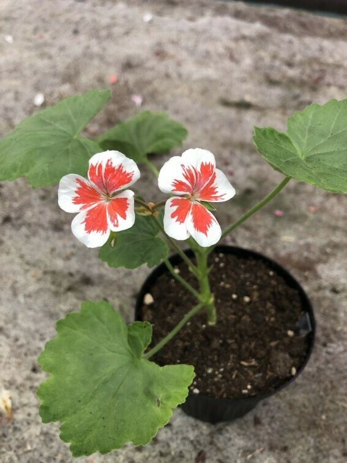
gripper opening for the black plastic pot (millimeters) = 106
object width the geranium flower at <100, 198> (millimeters) = 42
true width of the green leaf at <106, 382> (millimeters) = 74
longest side of the flower cluster (millimeters) = 75
object width the pot rim (millimeters) = 109
range to the black plastic pot (millimeters) = 395
